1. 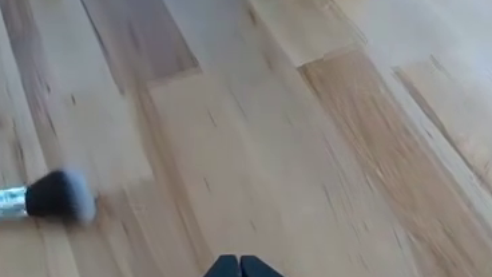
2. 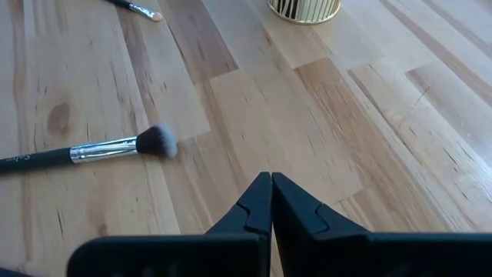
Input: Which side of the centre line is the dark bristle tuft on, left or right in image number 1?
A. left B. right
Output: A
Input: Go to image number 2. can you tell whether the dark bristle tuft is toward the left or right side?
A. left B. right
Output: A
